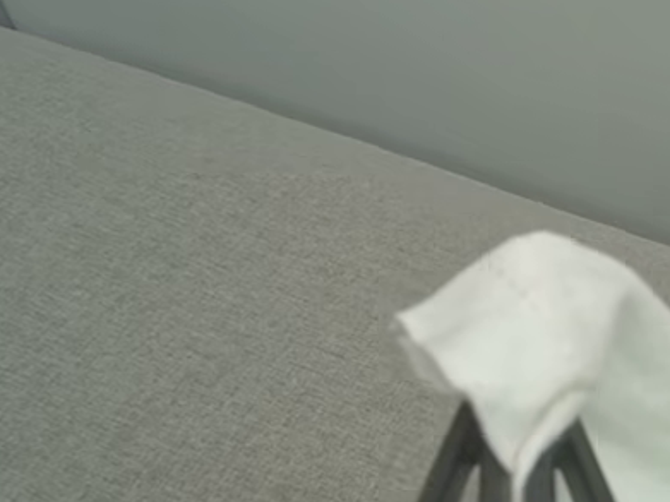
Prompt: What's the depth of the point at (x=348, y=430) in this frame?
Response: 28.1 centimeters

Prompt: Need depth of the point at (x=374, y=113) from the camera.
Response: 65.5 centimeters

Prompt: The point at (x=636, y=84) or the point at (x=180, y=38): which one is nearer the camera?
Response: the point at (x=636, y=84)

